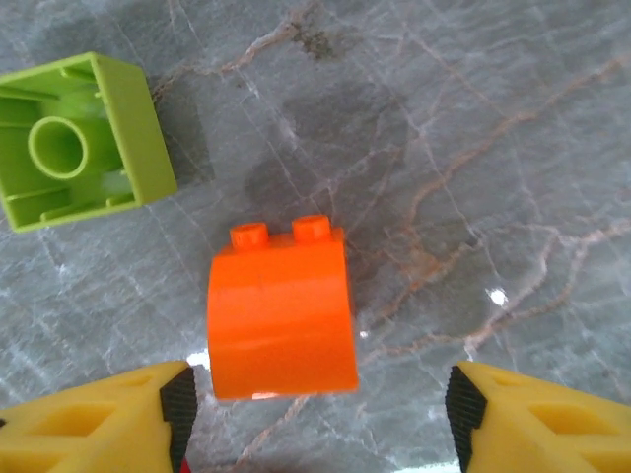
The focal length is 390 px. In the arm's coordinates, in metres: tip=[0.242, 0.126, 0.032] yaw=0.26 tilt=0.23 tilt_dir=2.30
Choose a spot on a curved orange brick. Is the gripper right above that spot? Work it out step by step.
Curved orange brick: at (283, 310)
Going straight down, the gripper lands at: (321, 378)
Gap right in the picture ≈ -0.008 m
Gap up in the picture ≈ 0.021 m
Picture right, in the arm's axes = (cos(yaw), sin(yaw)) = (cos(0.26), sin(0.26)) = (0.966, 0.257)
Picture up, in the arm's axes = (-sin(yaw), cos(yaw)) = (-0.257, 0.966)
Move = gap right × picture right + gap up × picture up = -0.008 × (0.966, 0.257) + 0.021 × (-0.257, 0.966) = (-0.013, 0.018) m
New position = tip + move = (0.242, 0.126) + (-0.013, 0.018) = (0.229, 0.144) m
Distance to move = √((-0.013)² + 0.018²) = 0.022 m
Lined up (within 0.02 m)? 0.022 ≥ 0.02, so no
